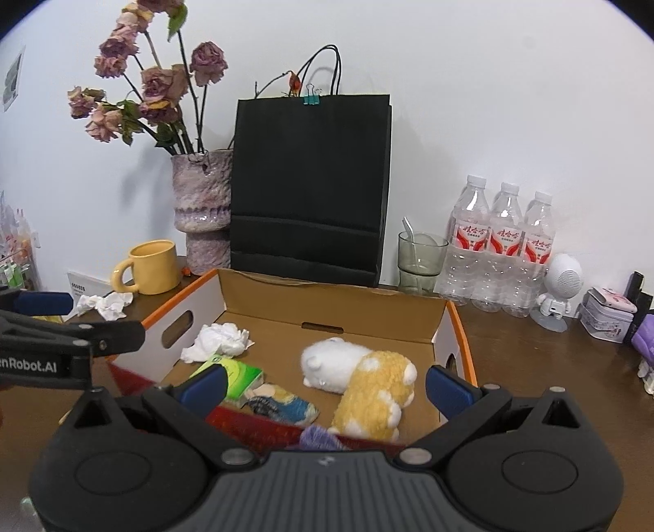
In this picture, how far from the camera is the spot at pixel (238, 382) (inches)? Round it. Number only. 11
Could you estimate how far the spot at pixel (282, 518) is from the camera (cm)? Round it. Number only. 4
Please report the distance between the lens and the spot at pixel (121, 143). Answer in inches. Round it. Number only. 24
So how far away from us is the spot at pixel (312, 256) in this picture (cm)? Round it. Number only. 48
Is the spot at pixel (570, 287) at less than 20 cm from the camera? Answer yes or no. No
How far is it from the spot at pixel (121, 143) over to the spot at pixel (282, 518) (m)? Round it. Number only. 0.93
